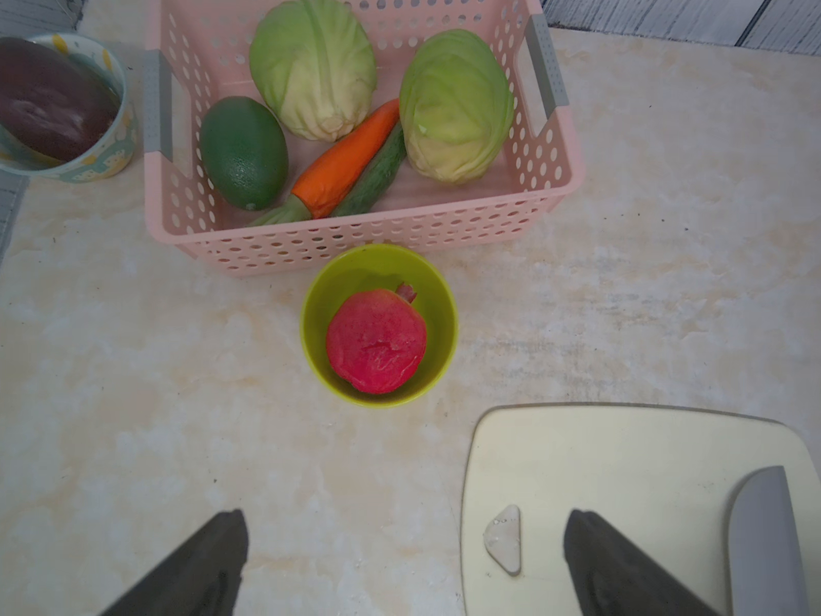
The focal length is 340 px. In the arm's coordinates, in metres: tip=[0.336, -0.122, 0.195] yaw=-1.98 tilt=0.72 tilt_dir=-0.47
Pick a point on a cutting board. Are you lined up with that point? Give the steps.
Cutting board: pixel (611, 468)
Going straight down, the gripper lands at: (380, 450)
Gap right in the image ≈ 0.180 m
Gap up in the image ≈ -0.012 m
Image right, in the arm's axes = (cos(yaw), sin(yaw)) = (cos(-1.98), sin(-1.98)) = (-0.398, -0.917)
Image up, in the arm's axes = (-sin(yaw), cos(yaw)) = (0.917, -0.398)
Move = gap right × image right + gap up × image up = 0.180 × (-0.398, -0.917) + (-0.012) × (0.917, -0.398) = (-0.083, -0.160) m
New position = tip + move = (0.336, -0.122) + (-0.083, -0.160) = (0.253, -0.282) m
Distance to move = √((-0.083)² + (-0.160)²) = 0.180 m
Lined up (within 0.02 m)? 0.180 ≥ 0.02, so no
